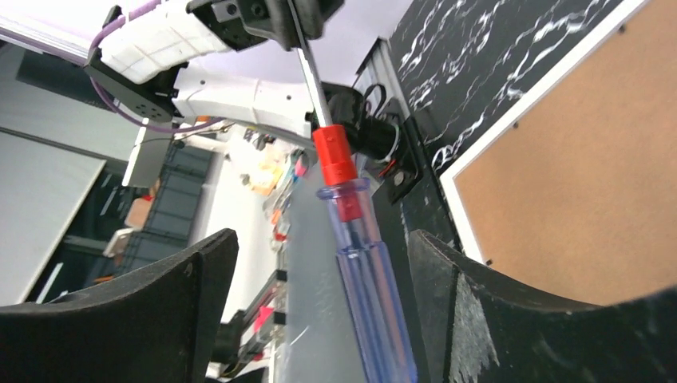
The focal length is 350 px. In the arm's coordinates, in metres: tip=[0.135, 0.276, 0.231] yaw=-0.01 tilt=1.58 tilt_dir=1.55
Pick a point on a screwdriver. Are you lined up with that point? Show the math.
Screwdriver: pixel (365, 267)
Where the gripper would land if it went straight down: (599, 318)
Error right in the picture ≈ 0.008 m, ignoring height (the point only appears left of the landing spot because of the viewpoint)
Error up in the picture ≈ -0.015 m, ignoring height (the point only appears above the landing spot because of the viewpoint)
Picture right, in the arm's axes = (cos(yaw), sin(yaw)) = (cos(-0.01), sin(-0.01)) = (1.000, -0.010)
Picture up, in the arm's axes = (-sin(yaw), cos(yaw)) = (0.010, 1.000)
Move = error right × picture right + error up × picture up = 0.008 × (1.000, -0.010) + (-0.015) × (0.010, 1.000) = (0.008, -0.015) m
New position = tip + move = (0.135, 0.276) + (0.008, -0.015) = (0.143, 0.261) m
Distance to move = √(0.008² + (-0.015)²) = 0.017 m
Lined up (within 0.02 m)? 0.017 < 0.02, so yes
